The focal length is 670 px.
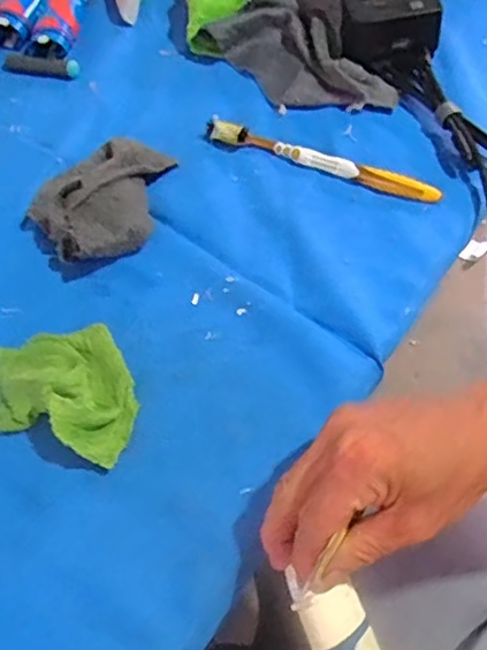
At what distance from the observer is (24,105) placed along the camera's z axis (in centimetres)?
58.8

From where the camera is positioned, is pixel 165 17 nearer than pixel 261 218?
No

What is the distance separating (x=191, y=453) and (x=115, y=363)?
78mm

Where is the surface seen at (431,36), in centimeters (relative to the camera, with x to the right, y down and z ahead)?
(15.0, -22.9, 55.3)

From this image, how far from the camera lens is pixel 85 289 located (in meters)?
0.47

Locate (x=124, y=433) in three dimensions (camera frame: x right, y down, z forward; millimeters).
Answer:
(-72, 66, 404)

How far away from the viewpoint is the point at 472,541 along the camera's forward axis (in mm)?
458

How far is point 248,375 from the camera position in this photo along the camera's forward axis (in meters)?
0.42

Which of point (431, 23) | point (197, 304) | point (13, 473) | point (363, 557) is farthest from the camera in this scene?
point (431, 23)

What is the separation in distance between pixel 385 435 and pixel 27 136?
0.41 m

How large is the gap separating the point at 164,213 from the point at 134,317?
0.09m

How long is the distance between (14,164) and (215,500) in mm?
329

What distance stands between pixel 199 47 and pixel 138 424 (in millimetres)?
351

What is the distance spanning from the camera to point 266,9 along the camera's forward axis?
1.925 feet

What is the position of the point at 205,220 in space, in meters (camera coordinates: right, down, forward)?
(-0.027, -0.075, 0.496)

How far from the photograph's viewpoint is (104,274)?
48.0cm

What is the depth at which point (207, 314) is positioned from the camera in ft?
1.48

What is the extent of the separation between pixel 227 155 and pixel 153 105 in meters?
0.09

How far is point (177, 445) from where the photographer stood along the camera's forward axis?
1.319 ft

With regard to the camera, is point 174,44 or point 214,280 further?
point 174,44

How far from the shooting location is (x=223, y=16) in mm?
589

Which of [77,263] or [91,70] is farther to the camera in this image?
[91,70]

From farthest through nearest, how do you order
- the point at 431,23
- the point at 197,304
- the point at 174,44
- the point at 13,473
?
the point at 174,44 → the point at 431,23 → the point at 197,304 → the point at 13,473
